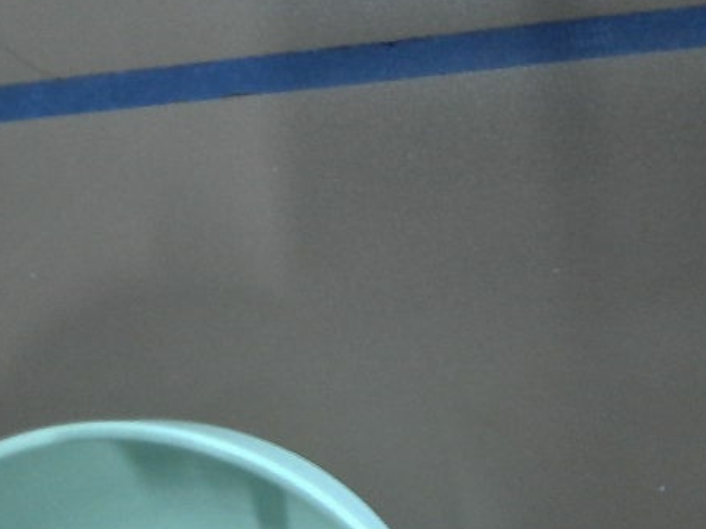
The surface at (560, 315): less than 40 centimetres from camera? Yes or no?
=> Yes.
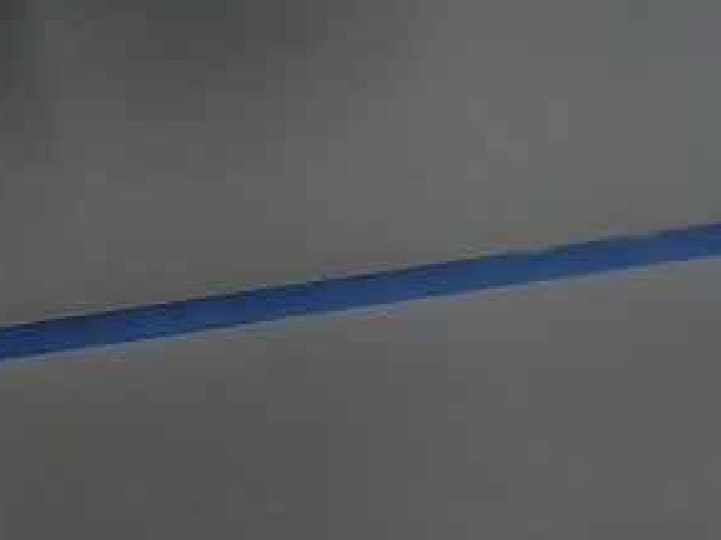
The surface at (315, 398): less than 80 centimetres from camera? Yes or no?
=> Yes.
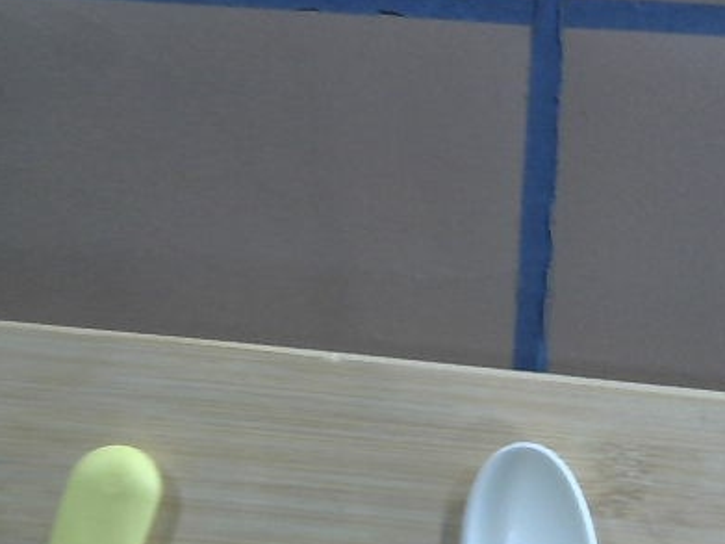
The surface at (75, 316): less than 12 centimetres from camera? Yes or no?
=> No.
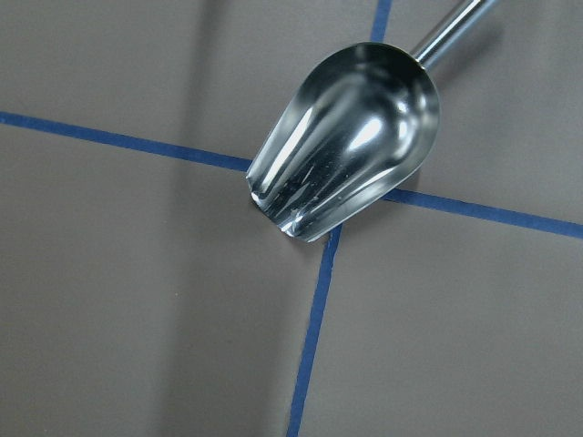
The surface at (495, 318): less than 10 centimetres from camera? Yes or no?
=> No.
